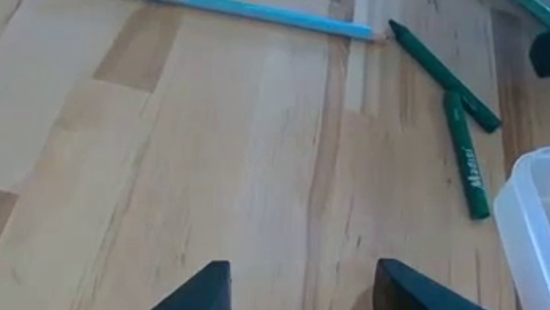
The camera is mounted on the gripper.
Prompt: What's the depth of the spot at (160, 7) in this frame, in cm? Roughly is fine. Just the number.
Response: 29

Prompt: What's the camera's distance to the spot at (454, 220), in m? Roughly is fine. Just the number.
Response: 0.25

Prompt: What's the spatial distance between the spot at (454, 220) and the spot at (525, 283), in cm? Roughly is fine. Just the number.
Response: 4

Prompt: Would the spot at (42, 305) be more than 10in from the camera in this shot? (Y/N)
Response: N

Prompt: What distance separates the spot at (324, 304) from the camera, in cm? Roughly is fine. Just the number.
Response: 21

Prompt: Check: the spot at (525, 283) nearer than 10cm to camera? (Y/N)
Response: N

